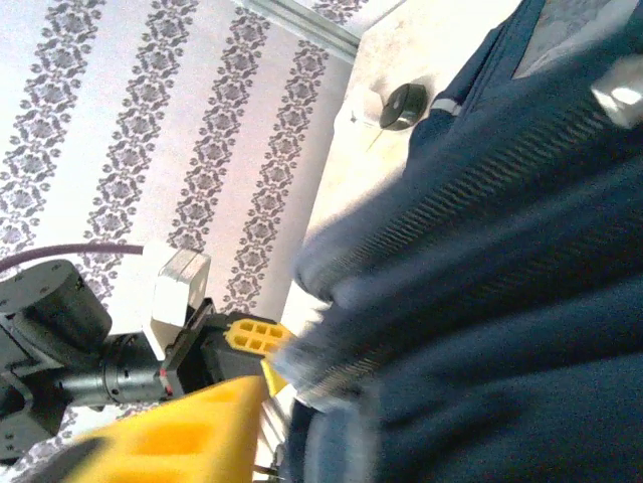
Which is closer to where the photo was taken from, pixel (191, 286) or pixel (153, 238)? pixel (191, 286)
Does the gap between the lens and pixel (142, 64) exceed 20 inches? yes
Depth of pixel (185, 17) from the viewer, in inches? approx. 27.8 inches
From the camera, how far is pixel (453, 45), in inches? approx. 19.5 inches
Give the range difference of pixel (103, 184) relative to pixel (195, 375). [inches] approx. 15.7 inches
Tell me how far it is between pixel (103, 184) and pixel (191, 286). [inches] approx. 20.6 inches
